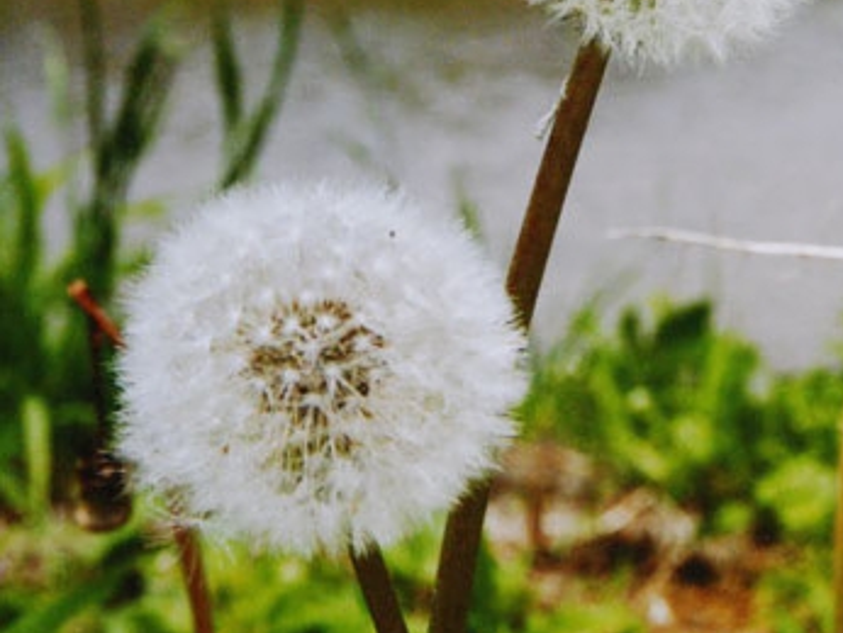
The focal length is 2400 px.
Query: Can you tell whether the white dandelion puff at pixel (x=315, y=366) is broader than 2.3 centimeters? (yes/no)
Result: yes
